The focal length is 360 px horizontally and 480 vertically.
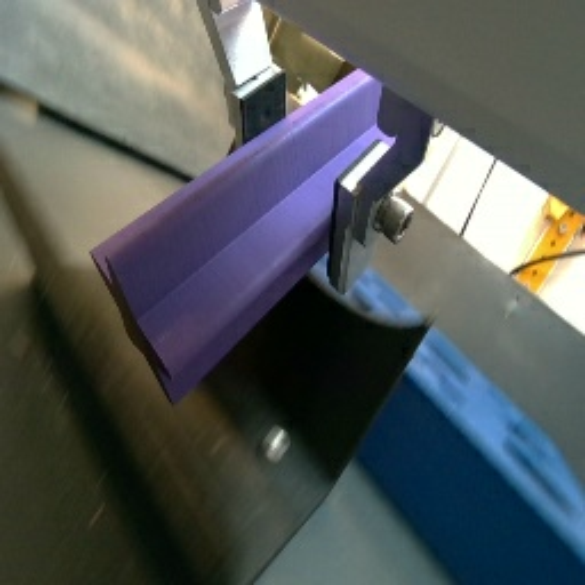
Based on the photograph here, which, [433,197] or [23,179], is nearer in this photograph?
[23,179]

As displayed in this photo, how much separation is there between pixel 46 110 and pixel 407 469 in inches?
12.24

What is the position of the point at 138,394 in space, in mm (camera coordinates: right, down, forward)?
(-51, 26, 122)

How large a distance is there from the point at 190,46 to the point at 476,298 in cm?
46.3

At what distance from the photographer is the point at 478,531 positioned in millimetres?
167

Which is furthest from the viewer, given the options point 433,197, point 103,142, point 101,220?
point 433,197

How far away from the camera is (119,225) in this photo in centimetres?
22.0

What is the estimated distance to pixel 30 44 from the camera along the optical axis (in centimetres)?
26.0

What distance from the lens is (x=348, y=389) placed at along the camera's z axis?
0.499 feet

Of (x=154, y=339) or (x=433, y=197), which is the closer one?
(x=154, y=339)

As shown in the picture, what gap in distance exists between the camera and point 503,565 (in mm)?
162

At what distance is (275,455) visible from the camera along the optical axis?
0.137 meters

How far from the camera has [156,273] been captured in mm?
97

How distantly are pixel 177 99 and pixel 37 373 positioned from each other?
0.335 metres

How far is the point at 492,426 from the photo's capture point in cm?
21.0

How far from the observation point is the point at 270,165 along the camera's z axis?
11.7 centimetres

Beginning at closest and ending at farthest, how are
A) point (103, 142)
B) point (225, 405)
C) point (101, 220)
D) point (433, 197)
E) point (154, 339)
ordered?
point (154, 339) < point (225, 405) < point (101, 220) < point (103, 142) < point (433, 197)

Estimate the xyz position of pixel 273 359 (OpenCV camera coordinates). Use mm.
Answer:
(-6, 24, 170)

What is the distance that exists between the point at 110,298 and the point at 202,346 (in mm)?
75

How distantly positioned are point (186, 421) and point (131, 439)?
0.020 meters

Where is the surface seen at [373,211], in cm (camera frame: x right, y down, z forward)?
(2.8, -1.9, 11.2)

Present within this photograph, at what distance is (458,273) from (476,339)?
0.255 feet
